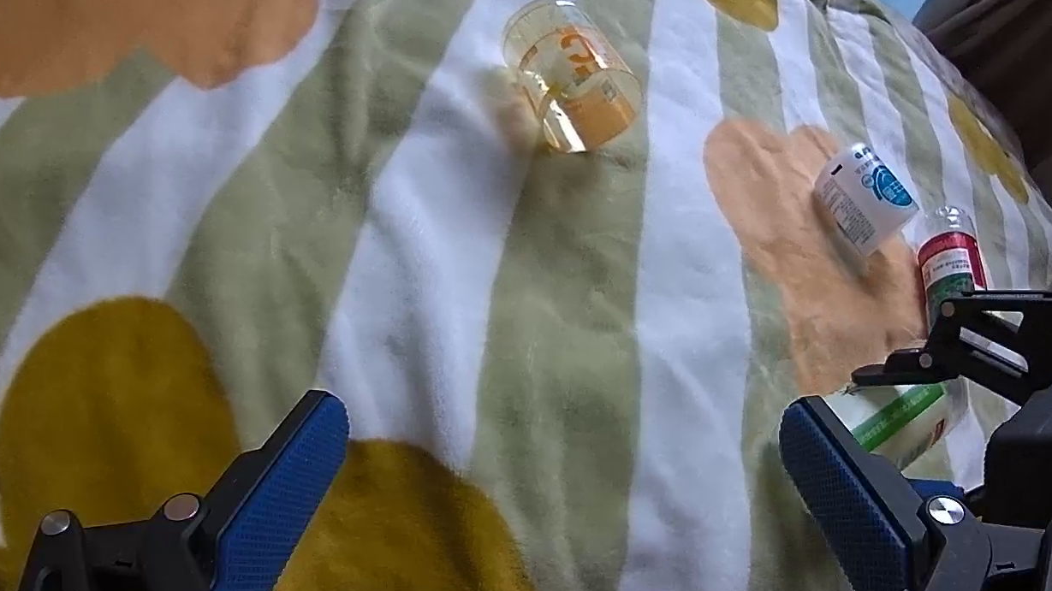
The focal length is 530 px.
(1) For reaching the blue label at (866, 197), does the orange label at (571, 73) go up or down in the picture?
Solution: down
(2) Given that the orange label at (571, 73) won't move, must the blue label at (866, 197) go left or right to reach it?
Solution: left
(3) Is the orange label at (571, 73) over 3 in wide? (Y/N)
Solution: N
